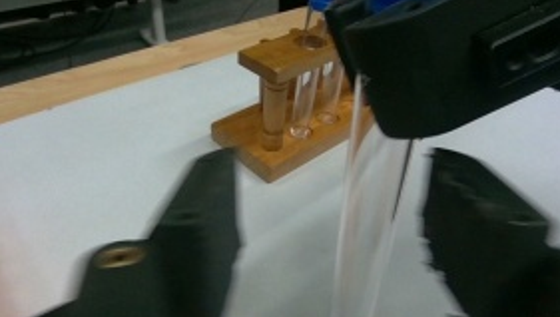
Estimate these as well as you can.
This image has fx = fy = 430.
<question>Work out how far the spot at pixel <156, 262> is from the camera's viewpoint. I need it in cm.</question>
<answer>7.2 centimeters</answer>
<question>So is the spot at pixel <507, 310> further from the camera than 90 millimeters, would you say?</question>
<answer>no</answer>
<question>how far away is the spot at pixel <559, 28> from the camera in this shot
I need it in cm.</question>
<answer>7.0 centimeters</answer>
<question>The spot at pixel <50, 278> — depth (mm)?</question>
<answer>235 millimeters</answer>
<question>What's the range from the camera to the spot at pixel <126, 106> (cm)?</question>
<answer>36.8 centimeters</answer>
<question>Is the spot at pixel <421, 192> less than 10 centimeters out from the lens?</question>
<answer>no</answer>
